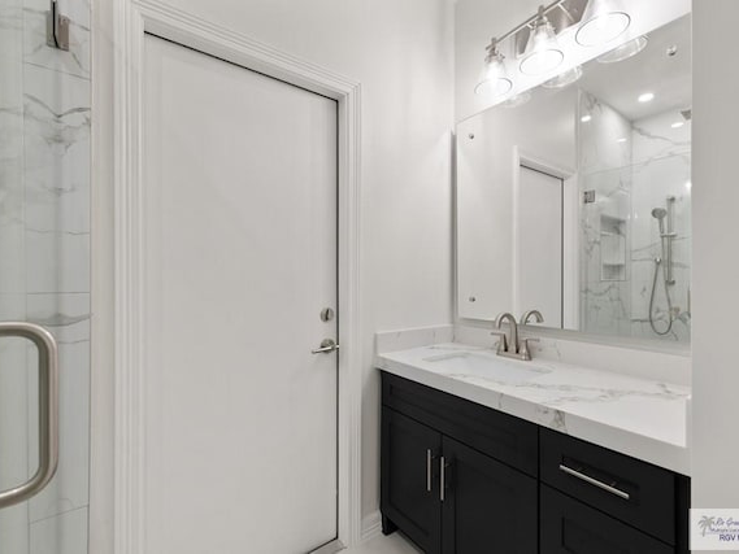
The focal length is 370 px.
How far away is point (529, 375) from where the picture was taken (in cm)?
146

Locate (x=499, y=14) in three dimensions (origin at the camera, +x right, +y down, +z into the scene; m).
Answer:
(0.65, -1.31, 1.85)

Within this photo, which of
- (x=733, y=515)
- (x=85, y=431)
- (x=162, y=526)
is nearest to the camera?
(x=733, y=515)

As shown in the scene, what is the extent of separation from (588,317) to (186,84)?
1776 mm

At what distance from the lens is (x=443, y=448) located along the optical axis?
143 cm

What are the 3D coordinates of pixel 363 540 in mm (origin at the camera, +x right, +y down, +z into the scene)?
(-31, 1213, 1713)

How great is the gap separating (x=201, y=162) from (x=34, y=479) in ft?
3.46

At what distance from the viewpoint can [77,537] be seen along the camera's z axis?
1021mm

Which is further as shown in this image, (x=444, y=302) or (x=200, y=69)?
(x=444, y=302)

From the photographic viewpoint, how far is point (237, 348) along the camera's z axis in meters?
1.44

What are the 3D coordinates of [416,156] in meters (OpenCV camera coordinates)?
(0.24, -0.63, 1.94)

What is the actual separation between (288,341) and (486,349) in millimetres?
998

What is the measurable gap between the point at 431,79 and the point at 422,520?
2.13 meters

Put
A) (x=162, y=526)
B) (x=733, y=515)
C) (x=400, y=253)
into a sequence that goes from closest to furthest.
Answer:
(x=733, y=515) → (x=162, y=526) → (x=400, y=253)

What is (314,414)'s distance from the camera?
1663 mm

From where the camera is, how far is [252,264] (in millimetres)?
1475

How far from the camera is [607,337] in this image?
1475 millimetres

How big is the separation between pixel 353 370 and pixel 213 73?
133 cm

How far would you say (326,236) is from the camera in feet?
5.58

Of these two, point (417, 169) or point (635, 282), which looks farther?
point (417, 169)

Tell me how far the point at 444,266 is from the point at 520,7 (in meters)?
1.29

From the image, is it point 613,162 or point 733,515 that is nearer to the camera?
point 733,515

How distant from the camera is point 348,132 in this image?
1684mm
